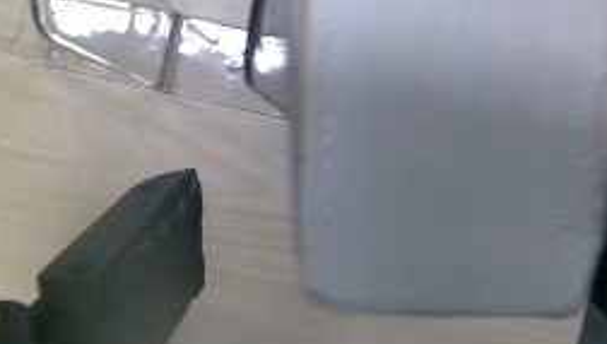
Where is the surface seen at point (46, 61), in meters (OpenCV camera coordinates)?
(-0.151, -0.066, 0.321)

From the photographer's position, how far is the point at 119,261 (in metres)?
0.071

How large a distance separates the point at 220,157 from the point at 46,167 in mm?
105

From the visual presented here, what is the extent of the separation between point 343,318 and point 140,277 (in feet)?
0.767

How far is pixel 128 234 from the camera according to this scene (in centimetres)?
7.6

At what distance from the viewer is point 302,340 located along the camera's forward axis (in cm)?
29.8

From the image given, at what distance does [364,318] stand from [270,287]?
0.056m

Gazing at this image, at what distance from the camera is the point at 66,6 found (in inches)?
12.57

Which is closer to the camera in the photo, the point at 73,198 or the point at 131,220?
the point at 131,220

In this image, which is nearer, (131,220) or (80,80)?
(131,220)

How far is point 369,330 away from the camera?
0.293m

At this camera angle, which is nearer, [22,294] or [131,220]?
[131,220]

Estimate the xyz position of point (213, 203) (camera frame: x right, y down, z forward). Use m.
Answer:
(-0.051, 0.018, 0.306)

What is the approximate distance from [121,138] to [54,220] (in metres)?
0.063

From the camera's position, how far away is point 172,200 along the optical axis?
88 millimetres

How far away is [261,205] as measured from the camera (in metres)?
0.302

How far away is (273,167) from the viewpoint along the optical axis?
0.302 m
